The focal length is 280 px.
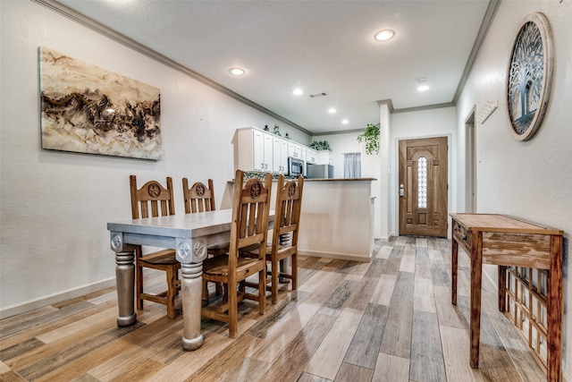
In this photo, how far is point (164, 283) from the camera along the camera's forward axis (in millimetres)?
2807

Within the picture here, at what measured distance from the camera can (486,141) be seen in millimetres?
2799

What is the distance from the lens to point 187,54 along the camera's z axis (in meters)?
3.22

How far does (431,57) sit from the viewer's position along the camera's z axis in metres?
3.32

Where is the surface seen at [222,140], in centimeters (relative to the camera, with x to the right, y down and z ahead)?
(-100, -78, 432)

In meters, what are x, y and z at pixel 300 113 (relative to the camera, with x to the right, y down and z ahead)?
(0.31, -1.62, 5.79)

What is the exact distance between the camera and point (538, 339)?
1.48 meters

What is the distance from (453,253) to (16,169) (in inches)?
136

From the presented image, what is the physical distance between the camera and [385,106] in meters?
5.00

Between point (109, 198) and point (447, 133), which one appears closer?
point (109, 198)

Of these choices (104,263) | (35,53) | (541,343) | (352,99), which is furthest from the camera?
(352,99)

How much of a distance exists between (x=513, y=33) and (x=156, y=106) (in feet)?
11.0

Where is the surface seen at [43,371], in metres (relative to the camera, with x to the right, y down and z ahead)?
(-1.26, 0.94, 1.44)

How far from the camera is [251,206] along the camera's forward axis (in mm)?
1878

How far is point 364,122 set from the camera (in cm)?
656

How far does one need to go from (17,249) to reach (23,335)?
26.6 inches

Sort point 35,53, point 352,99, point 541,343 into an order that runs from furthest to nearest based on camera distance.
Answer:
point 352,99
point 35,53
point 541,343

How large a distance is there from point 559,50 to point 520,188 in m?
0.88

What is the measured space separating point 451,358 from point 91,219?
3.01m

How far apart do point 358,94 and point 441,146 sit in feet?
6.44

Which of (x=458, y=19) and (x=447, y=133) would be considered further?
(x=447, y=133)

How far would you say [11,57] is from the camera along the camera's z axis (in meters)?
2.09

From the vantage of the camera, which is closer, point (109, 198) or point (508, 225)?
point (508, 225)
